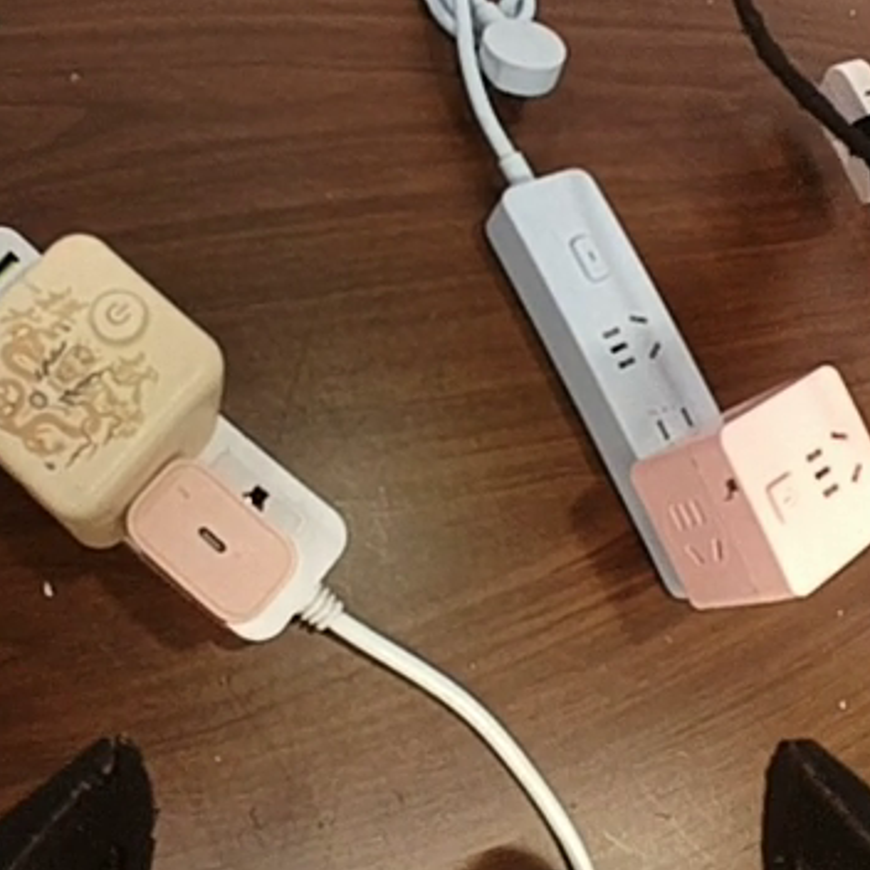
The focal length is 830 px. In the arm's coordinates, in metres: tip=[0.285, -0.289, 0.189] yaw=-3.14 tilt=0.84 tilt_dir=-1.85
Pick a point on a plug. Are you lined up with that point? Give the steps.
Plug: at (760, 507)
Where the gripper would land if it went straight down: (290, 712)
Error right in the image ≈ 0.124 m
Error up in the image ≈ 0.061 m
Image right, in the arm's axes = (cos(yaw), sin(yaw)) = (cos(-3.14), sin(-3.14)) = (-1.000, -0.002)
Image up, in the arm's axes = (-sin(yaw), cos(yaw)) = (0.002, -1.000)
Move = error right × image right + error up × image up = 0.124 × (-1.000, -0.002) + 0.061 × (0.002, -1.000) = (-0.124, -0.061) m
Target = tip + move = (0.285, -0.289) + (-0.124, -0.061) = (0.161, -0.350) m
Distance to move = √((-0.124)² + (-0.061)²) = 0.138 m
Lined up (within 0.02 m)? 0.138 ≥ 0.02, so no
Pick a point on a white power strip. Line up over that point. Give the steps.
White power strip: at (567, 255)
Where the gripper would land if it went straight down: (290, 712)
Error right in the image ≈ 0.090 m
Error up in the image ≈ 0.167 m
Image right, in the arm's axes = (cos(yaw), sin(yaw)) = (cos(-3.14), sin(-3.14)) = (-1.000, -0.002)
Image up, in the arm's axes = (-sin(yaw), cos(yaw)) = (0.002, -1.000)
Move = error right × image right + error up × image up = 0.090 × (-1.000, -0.002) + 0.167 × (0.002, -1.000) = (-0.090, -0.167) m
Target = tip + move = (0.285, -0.289) + (-0.090, -0.167) = (0.195, -0.456) m
Distance to move = √((-0.090)² + (-0.167)²) = 0.190 m
Already lined up (within 0.02 m)? 0.190 ≥ 0.02, so no
